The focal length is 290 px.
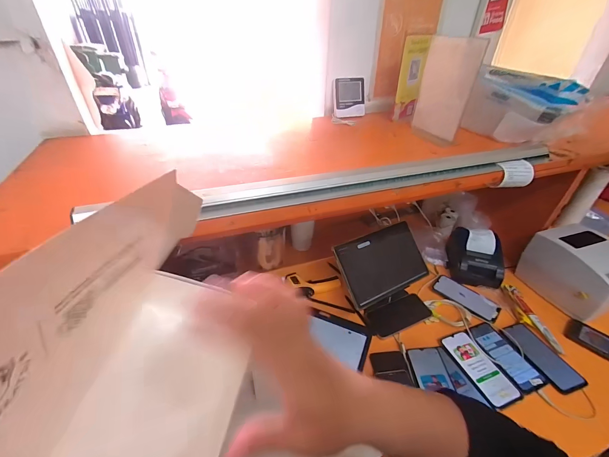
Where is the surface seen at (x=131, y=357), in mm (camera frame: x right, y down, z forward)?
(-162, 121, 270)

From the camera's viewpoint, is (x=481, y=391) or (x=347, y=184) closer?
(x=347, y=184)

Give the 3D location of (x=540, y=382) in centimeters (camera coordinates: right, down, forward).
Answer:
(50.8, 33.1, 62.3)

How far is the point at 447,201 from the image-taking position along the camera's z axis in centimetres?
105.9

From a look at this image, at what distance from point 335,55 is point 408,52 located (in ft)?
0.606

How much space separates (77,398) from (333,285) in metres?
0.691

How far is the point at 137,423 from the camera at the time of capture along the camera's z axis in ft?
0.824

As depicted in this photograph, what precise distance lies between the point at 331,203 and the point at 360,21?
1.917 feet

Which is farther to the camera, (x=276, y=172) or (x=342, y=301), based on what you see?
(x=342, y=301)

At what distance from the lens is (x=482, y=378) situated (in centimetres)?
62.8

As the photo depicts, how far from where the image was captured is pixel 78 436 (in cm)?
21.7

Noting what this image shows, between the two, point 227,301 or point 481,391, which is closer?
point 227,301

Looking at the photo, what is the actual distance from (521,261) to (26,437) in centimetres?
108.4

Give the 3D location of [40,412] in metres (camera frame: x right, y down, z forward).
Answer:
(-0.184, 0.128, 0.202)

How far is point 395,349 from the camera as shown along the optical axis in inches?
26.74

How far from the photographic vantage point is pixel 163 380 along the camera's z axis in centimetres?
28.3

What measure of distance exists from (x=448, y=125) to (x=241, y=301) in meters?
0.677

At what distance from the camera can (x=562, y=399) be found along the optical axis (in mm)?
614

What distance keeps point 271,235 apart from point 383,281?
1.128 ft

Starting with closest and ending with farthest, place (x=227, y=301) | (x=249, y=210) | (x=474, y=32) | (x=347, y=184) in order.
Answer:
(x=227, y=301) → (x=249, y=210) → (x=347, y=184) → (x=474, y=32)

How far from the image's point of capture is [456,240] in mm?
911

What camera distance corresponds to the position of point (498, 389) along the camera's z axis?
61.0 centimetres

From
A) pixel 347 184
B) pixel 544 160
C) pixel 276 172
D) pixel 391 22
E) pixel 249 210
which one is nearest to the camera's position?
pixel 249 210
